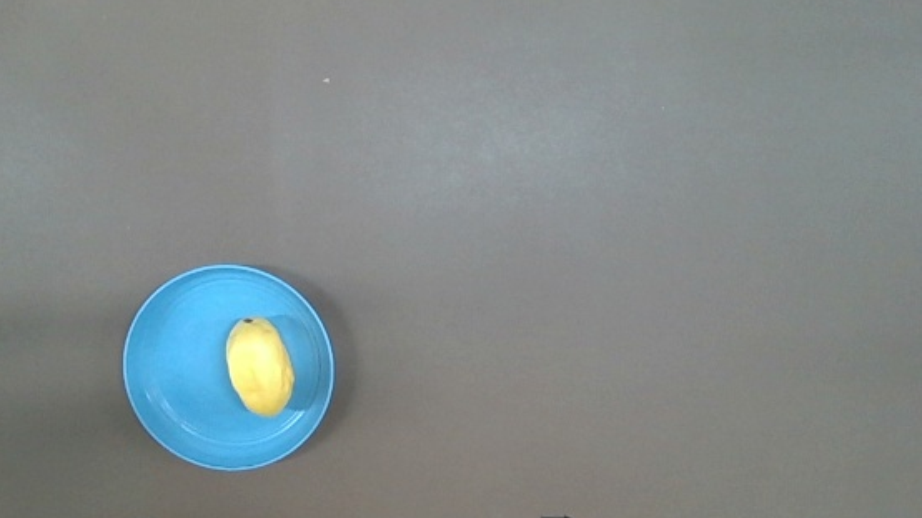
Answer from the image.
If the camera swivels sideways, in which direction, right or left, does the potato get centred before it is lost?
left
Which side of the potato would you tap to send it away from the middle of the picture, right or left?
right
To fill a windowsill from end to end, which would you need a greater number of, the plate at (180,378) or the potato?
the potato
